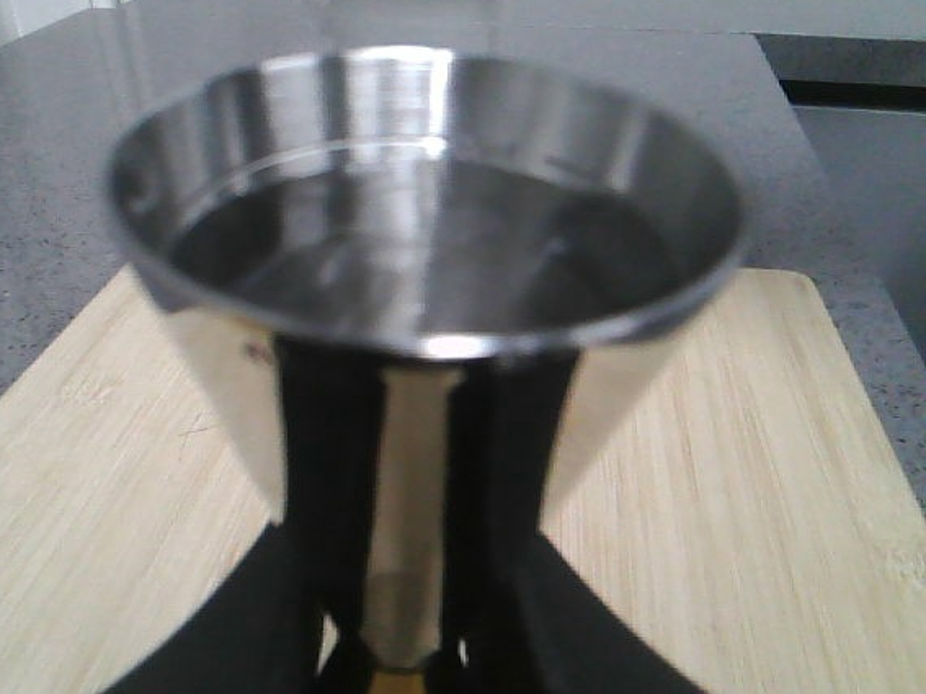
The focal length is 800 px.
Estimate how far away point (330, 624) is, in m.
0.093
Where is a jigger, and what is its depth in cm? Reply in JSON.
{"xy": [415, 260], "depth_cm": 9.8}
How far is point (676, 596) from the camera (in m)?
0.198
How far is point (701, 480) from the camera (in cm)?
23.1
